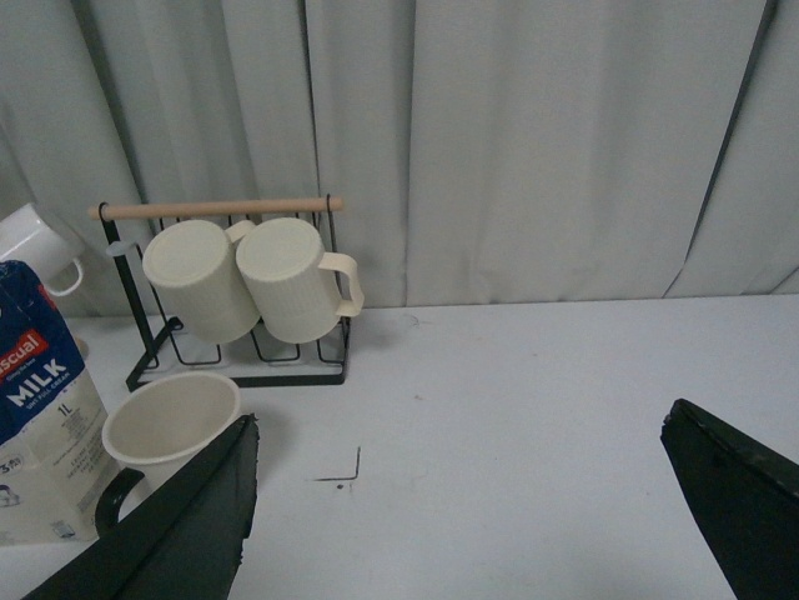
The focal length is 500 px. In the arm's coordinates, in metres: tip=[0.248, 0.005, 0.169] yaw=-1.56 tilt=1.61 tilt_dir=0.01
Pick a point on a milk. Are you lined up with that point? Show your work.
Milk: pixel (44, 414)
Spot straight below the gripper: below the picture
Offset right in the picture ≈ -0.235 m
Offset up in the picture ≈ 0.163 m
Picture right, in the arm's axes = (cos(yaw), sin(yaw)) = (cos(-1.56), sin(-1.56)) = (0.011, -1.000)
Picture up, in the arm's axes = (-sin(yaw), cos(yaw)) = (1.000, 0.011)
Move = offset right * picture right + offset up * picture up = -0.235 * (0.011, -1.000) + 0.163 * (1.000, 0.011) = (0.160, 0.237) m
New position = tip + move = (0.248, 0.005) + (0.160, 0.237) = (0.408, 0.242) m
Length of the move = sqrt(0.160^2 + 0.237^2) = 0.286 m
Lined up (within 0.02 m)? 0.286 >= 0.02, so no
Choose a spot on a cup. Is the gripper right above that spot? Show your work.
Cup: pixel (169, 424)
Spot straight below the gripper: below the picture
Offset right in the picture ≈ -0.198 m
Offset up in the picture ≈ 0.225 m
Picture right, in the arm's axes = (cos(yaw), sin(yaw)) = (cos(-1.56), sin(-1.56)) = (0.011, -1.000)
Picture up, in the arm's axes = (-sin(yaw), cos(yaw)) = (1.000, 0.011)
Move = offset right * picture right + offset up * picture up = -0.198 * (0.011, -1.000) + 0.225 * (1.000, 0.011) = (0.223, 0.200) m
New position = tip + move = (0.248, 0.005) + (0.223, 0.200) = (0.471, 0.205) m
Length of the move = sqrt(0.223^2 + 0.200^2) = 0.300 m
Lined up (within 0.02 m)? 0.300 >= 0.02, so no
